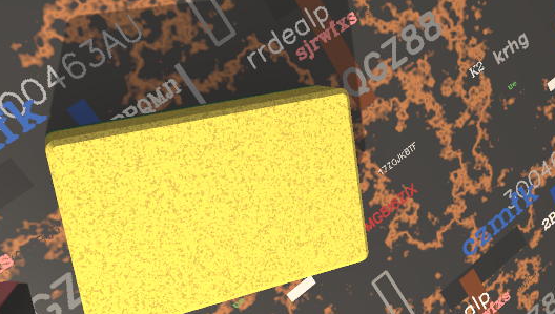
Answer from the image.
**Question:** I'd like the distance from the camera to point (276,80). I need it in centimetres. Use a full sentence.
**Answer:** Along the camera's viewing axis, point (276,80) is 29 centimetres out.

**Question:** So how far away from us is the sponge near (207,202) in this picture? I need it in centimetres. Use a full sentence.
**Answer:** Looking through the camera, the sponge near (207,202) is about 25 centimetres away.

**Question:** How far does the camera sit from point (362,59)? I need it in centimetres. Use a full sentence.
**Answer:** Point (362,59) appears at a camera distance of 30 centimetres.

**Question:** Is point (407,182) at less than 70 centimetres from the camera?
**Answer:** Yes.

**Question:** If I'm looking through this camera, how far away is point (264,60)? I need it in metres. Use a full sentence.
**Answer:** From the viewpoint of this photo, point (264,60) is 0.29 metres away.

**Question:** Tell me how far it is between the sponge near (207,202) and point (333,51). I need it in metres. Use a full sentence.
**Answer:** The estimated distance from point (333,51) to the sponge near (207,202) is 0.09 metres.

